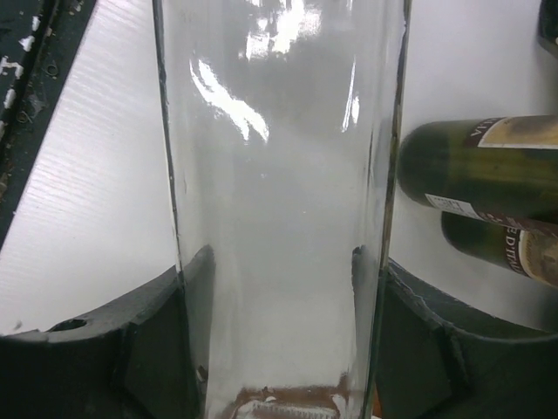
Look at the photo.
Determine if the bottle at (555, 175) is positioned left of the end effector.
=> Nope.
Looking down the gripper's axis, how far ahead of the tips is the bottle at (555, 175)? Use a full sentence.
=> The forward distance from the fingertips along the approach axis to the bottle at (555, 175) is 5.9 centimetres.
